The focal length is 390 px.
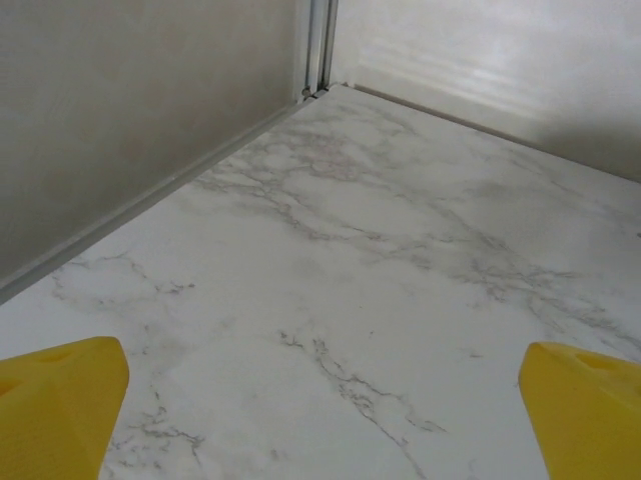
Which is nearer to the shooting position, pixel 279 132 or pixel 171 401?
pixel 171 401

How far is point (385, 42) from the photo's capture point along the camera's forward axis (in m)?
0.463

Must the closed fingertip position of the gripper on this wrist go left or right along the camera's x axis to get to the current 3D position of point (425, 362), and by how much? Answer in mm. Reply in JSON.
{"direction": "right", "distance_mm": 58}

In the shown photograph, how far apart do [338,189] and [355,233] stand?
0.054m

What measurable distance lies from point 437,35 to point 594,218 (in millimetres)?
252

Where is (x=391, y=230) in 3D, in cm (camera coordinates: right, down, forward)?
(5.4, -0.6, 29.3)

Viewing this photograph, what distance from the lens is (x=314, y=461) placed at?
0.176m

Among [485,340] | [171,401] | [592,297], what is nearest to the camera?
[171,401]

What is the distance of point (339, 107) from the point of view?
0.433 meters

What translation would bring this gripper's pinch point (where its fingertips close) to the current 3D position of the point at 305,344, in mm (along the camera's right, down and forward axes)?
(-8, 30, 123)

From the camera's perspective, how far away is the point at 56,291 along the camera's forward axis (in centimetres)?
22.9

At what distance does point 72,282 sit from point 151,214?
0.071 metres

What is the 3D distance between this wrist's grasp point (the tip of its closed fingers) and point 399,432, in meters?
0.119

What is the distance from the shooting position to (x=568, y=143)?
0.418 meters

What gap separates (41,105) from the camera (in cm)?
25.7

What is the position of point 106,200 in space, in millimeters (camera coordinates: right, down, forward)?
(-181, -32, 332)

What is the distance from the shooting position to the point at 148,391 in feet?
0.628

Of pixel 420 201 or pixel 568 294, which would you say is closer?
pixel 568 294

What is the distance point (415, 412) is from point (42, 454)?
16.7cm

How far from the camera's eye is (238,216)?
290mm

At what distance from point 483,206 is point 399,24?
25.2 cm

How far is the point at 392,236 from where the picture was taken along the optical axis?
0.289 m

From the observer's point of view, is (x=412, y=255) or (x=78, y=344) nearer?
(x=78, y=344)

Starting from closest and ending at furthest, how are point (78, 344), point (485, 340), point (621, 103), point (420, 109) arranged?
point (78, 344) → point (485, 340) → point (621, 103) → point (420, 109)

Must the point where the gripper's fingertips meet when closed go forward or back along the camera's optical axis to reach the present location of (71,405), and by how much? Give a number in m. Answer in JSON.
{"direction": "back", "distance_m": 0.019}

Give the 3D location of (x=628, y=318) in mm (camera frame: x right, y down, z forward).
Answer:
(201, 52, 252)

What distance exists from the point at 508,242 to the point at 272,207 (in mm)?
181
